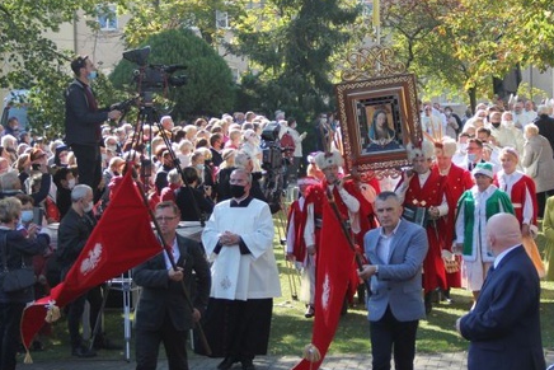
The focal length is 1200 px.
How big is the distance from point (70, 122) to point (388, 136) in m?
4.16

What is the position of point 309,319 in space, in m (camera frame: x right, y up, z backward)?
(0.42, -1.74, -15.50)

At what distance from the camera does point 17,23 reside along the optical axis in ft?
55.6

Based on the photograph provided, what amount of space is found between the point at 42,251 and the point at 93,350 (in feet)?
5.50

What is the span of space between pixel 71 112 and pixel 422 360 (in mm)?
5528

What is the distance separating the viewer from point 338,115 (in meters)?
14.1

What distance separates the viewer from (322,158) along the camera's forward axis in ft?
45.1

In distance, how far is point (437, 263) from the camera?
1510cm

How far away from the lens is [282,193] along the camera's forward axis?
22.3 metres

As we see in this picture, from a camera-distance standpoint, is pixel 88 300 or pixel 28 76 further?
pixel 28 76

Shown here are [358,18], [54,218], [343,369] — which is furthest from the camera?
[358,18]

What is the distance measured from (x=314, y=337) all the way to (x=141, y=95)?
11.4 feet

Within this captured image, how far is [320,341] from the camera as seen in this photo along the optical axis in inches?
424

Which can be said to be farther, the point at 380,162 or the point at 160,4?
the point at 160,4

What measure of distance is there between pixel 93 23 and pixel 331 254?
13496 millimetres

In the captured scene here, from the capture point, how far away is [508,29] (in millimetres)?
24688

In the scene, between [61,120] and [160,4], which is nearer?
[61,120]

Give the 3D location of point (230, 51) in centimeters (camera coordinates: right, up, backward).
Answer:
(-161, 463, -4143)

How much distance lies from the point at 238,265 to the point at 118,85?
67.6 ft

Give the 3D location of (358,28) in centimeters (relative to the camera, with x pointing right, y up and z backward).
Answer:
(317, 605, -4612)

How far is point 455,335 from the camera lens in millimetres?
14171

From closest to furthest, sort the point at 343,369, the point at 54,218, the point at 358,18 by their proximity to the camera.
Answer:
the point at 343,369, the point at 54,218, the point at 358,18

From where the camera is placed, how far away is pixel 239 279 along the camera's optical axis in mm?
12885
